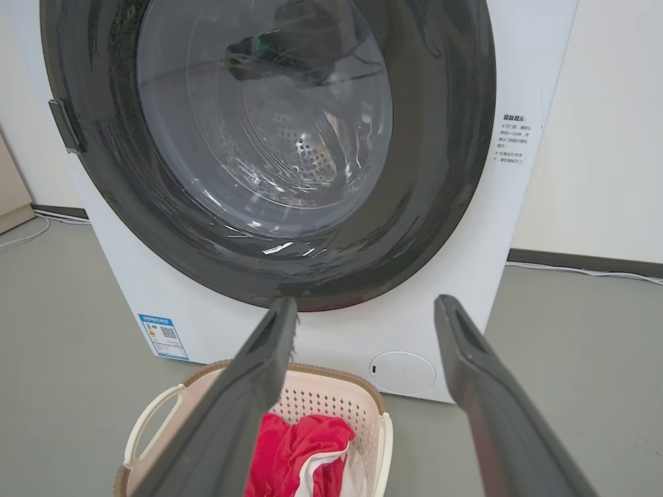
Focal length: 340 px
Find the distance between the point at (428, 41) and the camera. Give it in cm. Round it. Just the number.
32
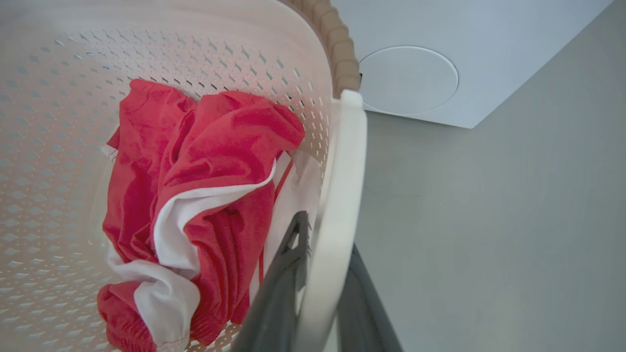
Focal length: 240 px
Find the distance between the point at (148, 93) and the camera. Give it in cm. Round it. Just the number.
20
